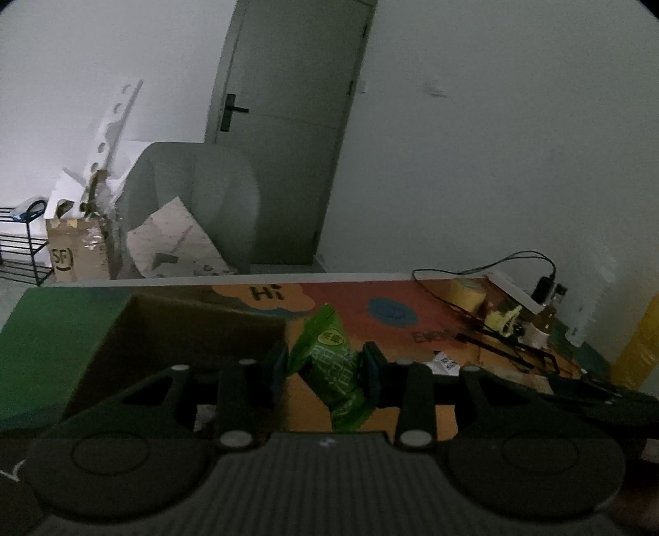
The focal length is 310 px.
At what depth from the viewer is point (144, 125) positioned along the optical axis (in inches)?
53.79

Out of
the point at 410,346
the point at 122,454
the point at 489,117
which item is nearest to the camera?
the point at 122,454

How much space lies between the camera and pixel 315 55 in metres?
1.545

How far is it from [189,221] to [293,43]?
1366 mm

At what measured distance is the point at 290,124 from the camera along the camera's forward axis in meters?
1.736

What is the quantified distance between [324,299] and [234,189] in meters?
0.630

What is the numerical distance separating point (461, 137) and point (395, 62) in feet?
2.375

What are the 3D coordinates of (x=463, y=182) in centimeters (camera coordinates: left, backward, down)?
(-52.4, -105.0, -35.7)

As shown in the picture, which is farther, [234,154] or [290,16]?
[290,16]

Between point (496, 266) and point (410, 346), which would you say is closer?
point (410, 346)

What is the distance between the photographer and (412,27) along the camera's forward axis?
118.6 cm

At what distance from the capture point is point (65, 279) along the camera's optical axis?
1278 mm

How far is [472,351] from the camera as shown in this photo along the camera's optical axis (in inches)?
18.38

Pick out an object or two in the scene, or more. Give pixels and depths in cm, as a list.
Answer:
- green packet (334, 367): 13.6 cm
- orange table (412, 325): 50.6 cm

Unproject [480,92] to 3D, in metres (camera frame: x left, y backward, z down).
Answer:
(-0.591, -0.911, -0.702)

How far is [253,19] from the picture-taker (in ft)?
4.210

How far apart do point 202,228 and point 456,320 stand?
836mm

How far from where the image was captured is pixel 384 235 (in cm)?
152.5
